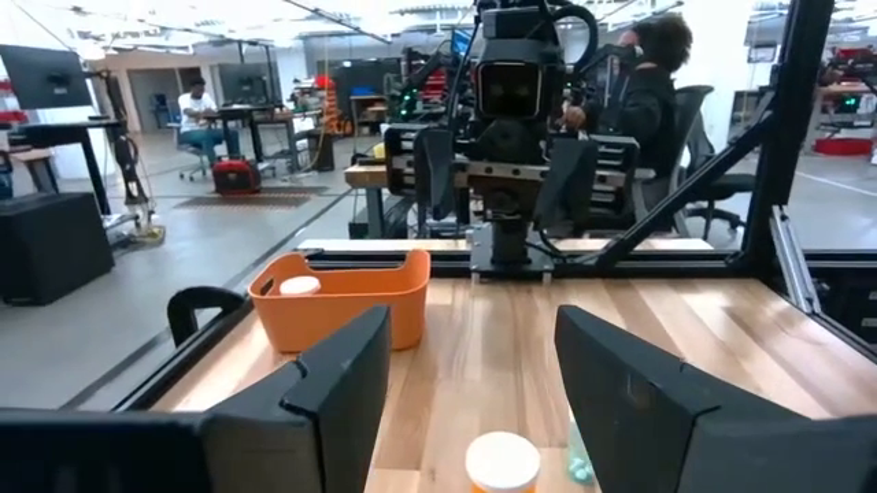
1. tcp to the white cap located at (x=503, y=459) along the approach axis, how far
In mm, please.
Still 116mm.
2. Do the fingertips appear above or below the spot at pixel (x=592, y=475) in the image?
The fingertips appear above the spot at pixel (x=592, y=475) in the image.
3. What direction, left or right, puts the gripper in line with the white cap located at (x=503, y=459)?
Right, I think.
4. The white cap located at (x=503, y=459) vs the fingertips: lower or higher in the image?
In the image, the white cap located at (x=503, y=459) appears lower than the fingertips.
